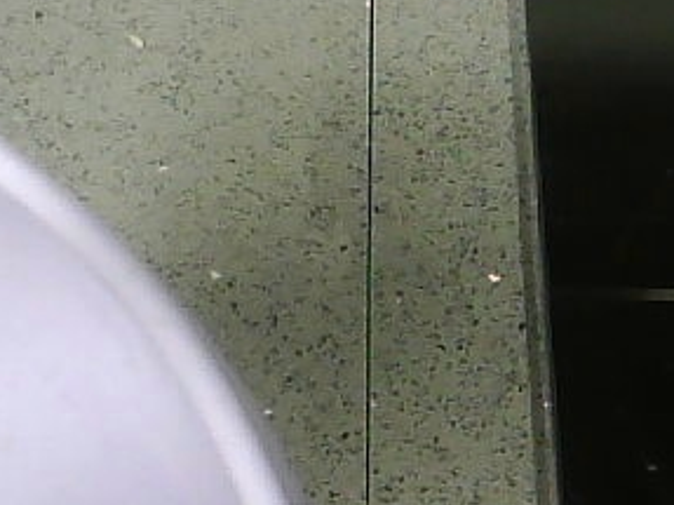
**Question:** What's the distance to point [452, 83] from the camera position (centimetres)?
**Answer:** around 45.5 centimetres

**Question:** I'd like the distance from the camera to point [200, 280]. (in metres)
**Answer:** around 0.408 metres

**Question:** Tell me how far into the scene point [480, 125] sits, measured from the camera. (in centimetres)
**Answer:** around 44.5 centimetres

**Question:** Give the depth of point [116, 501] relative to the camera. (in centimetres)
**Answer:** around 13.7 centimetres

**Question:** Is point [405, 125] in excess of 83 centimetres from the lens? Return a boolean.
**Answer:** false

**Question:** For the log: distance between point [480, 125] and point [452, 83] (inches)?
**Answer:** around 0.9 inches

